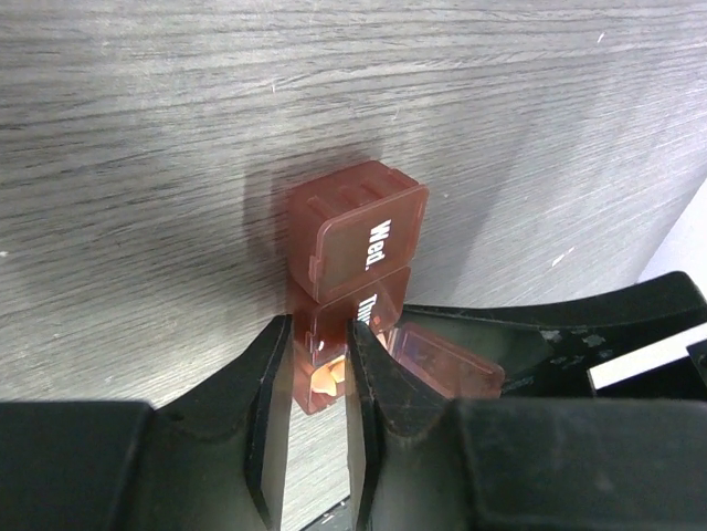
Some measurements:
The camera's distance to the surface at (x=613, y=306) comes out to 19 centimeters.
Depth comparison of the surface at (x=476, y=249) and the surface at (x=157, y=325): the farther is the surface at (x=476, y=249).
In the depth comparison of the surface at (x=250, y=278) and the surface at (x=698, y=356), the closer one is the surface at (x=250, y=278).
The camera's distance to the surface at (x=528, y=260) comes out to 29 centimeters.
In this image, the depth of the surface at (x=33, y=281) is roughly 10 centimeters.
